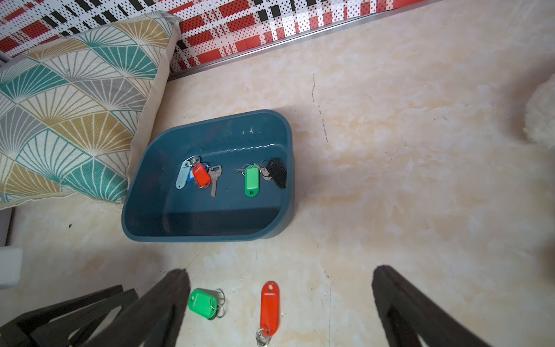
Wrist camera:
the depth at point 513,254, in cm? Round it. 19cm.
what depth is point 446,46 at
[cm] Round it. 31cm.
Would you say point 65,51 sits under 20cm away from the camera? No.
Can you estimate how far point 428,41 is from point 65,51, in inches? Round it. 24in.
